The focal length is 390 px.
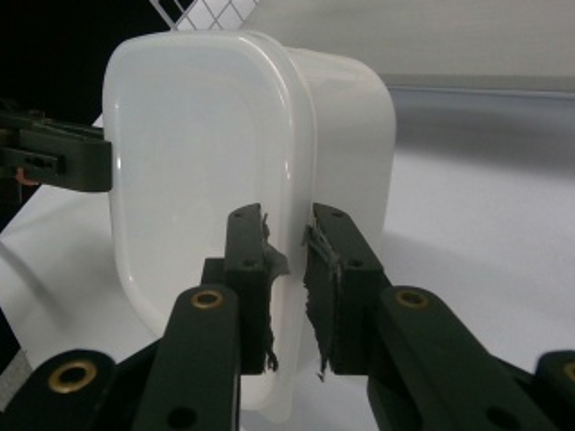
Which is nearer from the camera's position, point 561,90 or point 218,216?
point 218,216

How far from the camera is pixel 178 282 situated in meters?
0.161

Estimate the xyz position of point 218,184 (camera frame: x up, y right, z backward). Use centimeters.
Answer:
(1.1, -2.5, -14.0)

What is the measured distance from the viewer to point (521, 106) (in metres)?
0.209

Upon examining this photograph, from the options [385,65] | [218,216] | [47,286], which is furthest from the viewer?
[47,286]

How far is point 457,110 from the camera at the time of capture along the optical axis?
0.227 m

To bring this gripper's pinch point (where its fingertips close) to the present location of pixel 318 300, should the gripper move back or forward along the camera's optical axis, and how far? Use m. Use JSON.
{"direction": "back", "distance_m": 0.024}

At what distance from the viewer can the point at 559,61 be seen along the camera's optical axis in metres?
0.196

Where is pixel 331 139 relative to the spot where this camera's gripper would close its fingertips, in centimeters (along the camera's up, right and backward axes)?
(3.1, 1.5, -1.5)

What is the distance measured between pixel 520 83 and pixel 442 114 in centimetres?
3.9

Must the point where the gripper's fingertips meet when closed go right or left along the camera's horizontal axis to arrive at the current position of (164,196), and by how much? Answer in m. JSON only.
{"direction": "left", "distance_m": 0.052}

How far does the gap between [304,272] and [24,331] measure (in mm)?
313

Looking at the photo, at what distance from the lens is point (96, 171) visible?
17.0 centimetres

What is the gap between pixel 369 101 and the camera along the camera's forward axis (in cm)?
15.0

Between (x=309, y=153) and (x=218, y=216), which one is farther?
(x=218, y=216)

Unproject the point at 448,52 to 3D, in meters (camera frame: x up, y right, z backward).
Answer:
(0.094, 0.092, -0.232)

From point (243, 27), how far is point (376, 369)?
0.378 metres

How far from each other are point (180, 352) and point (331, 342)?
3.4cm

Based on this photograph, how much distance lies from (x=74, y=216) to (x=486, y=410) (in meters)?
0.395

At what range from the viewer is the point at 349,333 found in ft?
0.252

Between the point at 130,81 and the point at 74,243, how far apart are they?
234 millimetres

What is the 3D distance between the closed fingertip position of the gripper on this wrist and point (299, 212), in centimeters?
1.1

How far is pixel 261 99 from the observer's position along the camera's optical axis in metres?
0.105

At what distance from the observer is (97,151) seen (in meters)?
0.168

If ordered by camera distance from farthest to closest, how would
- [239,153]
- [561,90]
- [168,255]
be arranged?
[561,90] > [168,255] > [239,153]

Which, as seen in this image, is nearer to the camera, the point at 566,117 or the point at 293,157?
the point at 293,157

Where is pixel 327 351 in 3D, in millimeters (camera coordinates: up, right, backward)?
(-27, 8, -80)
